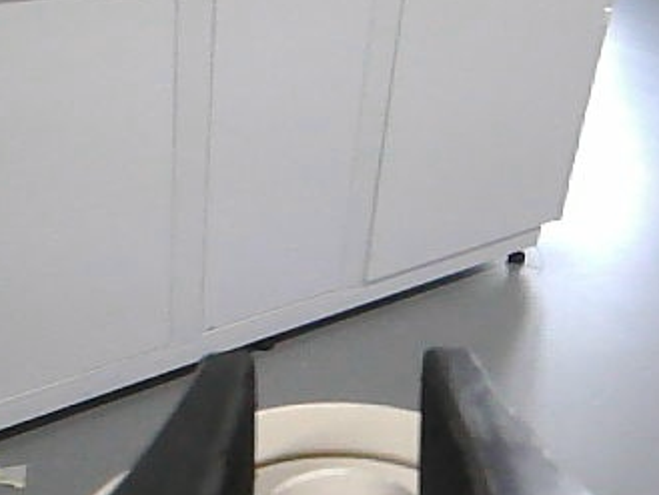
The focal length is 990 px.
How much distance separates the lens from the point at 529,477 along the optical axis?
0.287ft

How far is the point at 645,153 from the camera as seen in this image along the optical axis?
2.624 metres

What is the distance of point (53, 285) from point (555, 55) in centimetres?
98.5

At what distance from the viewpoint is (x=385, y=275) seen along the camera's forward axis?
1881 millimetres

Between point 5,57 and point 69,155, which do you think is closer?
point 5,57

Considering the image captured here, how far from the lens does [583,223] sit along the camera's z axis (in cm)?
227.9

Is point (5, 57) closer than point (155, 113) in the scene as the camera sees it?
Yes

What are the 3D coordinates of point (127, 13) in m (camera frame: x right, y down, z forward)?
(-0.271, -0.314, 1.307)

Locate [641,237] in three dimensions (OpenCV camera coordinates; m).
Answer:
(0.704, -0.024, 2.247)

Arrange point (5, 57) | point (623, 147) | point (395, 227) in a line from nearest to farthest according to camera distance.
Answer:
point (5, 57), point (395, 227), point (623, 147)

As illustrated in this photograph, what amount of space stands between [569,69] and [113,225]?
0.917 m

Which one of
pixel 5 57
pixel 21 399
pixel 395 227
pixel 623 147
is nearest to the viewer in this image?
pixel 5 57

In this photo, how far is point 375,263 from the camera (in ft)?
6.068

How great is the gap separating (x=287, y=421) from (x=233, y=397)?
0.115 m

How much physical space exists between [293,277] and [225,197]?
0.245 metres

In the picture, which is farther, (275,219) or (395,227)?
(395,227)

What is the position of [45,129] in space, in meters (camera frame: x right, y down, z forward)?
(-0.386, -0.161, 1.335)

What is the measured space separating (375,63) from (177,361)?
606 mm

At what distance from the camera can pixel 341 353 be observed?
5.941ft

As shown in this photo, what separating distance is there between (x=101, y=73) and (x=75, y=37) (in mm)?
67

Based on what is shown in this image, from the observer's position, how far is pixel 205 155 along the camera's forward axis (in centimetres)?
150.3

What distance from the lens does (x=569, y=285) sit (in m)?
2.059

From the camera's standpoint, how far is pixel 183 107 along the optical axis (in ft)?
4.709
